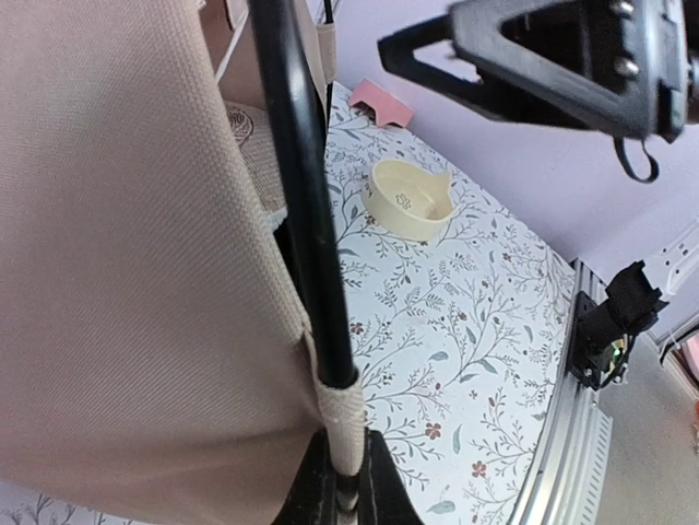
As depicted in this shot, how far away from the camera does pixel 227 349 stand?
81 mm

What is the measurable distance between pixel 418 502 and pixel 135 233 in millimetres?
301

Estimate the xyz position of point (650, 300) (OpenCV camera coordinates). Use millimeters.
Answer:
(393, 55, 368)

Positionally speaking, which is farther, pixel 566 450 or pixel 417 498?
pixel 566 450

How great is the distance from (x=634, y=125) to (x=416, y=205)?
16.54 inches

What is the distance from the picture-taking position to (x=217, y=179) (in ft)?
0.21

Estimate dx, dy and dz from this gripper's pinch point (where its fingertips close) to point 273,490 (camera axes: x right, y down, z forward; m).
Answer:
(-0.024, 0.024, 0.011)

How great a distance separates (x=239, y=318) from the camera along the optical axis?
0.252 ft

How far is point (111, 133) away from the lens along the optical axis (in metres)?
0.06

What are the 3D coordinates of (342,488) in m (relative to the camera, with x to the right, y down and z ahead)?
(-0.001, 0.053, 0.074)

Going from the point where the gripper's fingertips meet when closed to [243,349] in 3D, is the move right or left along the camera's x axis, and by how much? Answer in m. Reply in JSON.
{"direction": "left", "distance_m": 0.023}

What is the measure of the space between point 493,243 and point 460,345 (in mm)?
226

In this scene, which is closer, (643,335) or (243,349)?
(243,349)

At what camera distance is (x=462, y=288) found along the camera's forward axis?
17.89 inches

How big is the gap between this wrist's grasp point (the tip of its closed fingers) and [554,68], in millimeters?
130

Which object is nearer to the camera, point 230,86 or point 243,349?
point 243,349

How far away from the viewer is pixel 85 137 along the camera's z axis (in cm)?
6.3

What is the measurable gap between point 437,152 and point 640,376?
0.59m

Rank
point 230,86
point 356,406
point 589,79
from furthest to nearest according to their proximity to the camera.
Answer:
point 230,86 → point 589,79 → point 356,406

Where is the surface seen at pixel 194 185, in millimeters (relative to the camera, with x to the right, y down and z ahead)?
(-28, -14, 65)

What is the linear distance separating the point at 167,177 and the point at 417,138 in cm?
68.5

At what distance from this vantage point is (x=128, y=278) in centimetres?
7.6

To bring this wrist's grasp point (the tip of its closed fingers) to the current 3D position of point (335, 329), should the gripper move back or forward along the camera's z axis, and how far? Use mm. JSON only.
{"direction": "back", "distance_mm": 30}

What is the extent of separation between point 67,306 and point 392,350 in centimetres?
31.0

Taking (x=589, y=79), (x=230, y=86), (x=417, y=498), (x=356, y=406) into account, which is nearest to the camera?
(x=356, y=406)

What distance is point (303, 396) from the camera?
83 millimetres

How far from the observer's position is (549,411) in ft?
1.23
